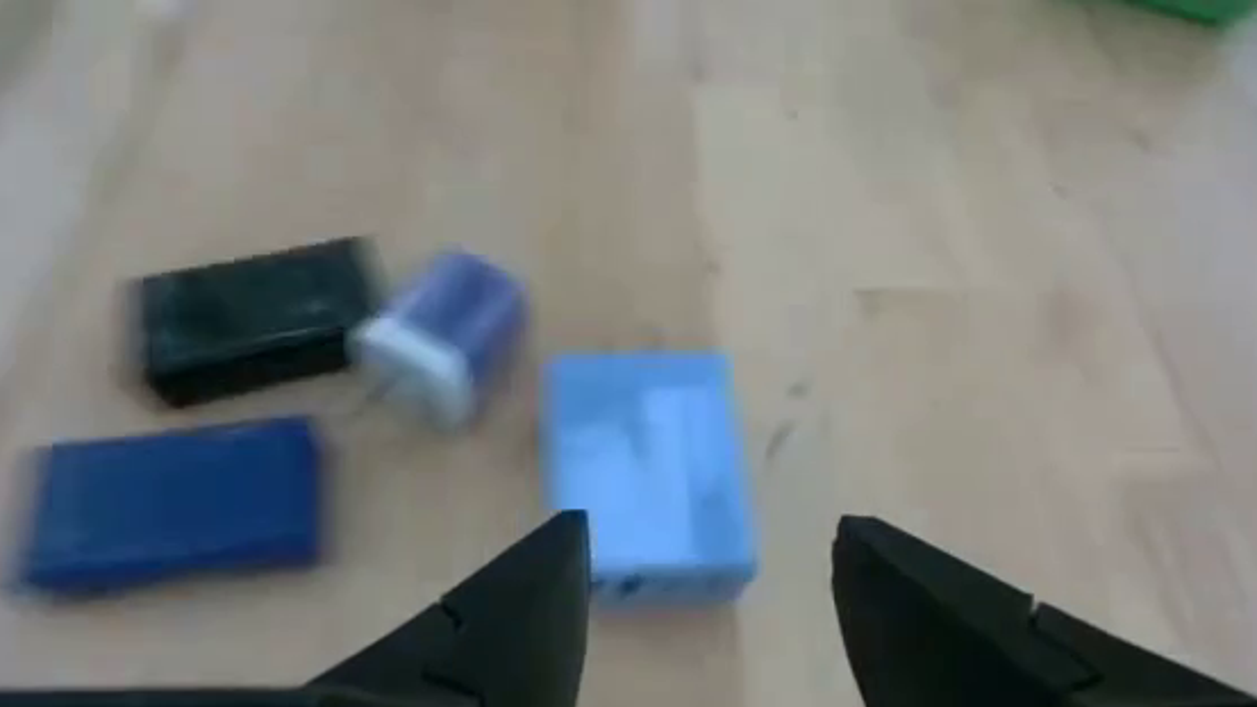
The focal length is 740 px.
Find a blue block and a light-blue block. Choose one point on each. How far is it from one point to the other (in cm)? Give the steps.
Blue block: at (167, 503), depth ~ 15.5 cm
Light-blue block: at (642, 423), depth ~ 16.1 cm
Offset in the image plane ~ 10.2 cm
Depth offset = 16.1 - 15.5 = 0.6 cm
Straight-line distance = sqrt(offset in the image plane**2 + depth offset**2) = sqrt(10.2**2 + 0.6**2) = 10.2 cm
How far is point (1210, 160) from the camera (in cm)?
26.8
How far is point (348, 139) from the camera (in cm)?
23.7
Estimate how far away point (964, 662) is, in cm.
7.0
